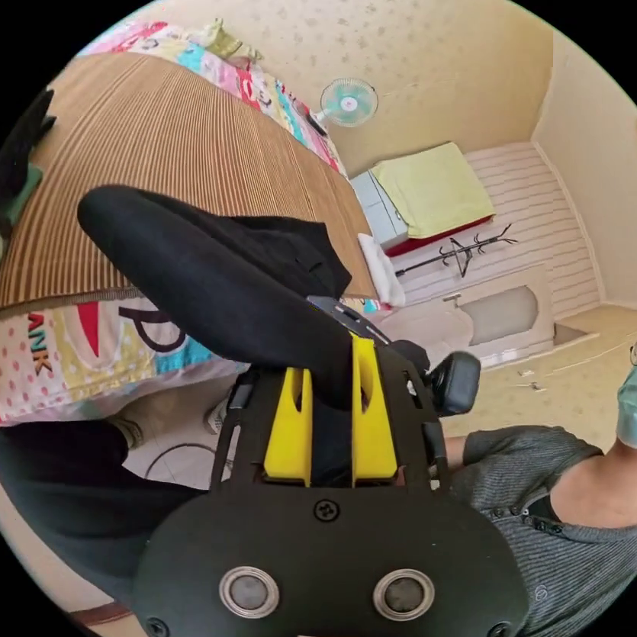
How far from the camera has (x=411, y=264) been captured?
2.379 meters

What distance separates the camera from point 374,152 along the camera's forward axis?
193.7cm

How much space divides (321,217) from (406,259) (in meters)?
1.980

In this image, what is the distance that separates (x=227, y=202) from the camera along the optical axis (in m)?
0.402

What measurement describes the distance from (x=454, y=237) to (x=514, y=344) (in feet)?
4.621

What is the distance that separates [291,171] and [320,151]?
0.610 meters

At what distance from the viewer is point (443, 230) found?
6.306ft

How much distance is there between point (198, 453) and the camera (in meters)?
0.739

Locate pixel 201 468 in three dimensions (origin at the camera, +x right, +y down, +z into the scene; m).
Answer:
(-0.528, 0.628, 0.720)

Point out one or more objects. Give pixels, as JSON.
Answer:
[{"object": "bed", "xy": [158, 159]}]

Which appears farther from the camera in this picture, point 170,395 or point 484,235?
point 484,235

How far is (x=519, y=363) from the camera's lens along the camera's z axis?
1.178 m

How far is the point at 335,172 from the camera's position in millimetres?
1144

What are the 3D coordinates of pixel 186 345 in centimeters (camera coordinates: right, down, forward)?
(-18.0, 3.2, 26.3)

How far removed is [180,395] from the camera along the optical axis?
0.779 metres

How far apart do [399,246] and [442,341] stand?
1.207 m

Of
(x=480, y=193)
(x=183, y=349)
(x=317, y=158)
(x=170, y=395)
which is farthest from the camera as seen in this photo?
(x=480, y=193)

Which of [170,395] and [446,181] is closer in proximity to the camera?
[170,395]
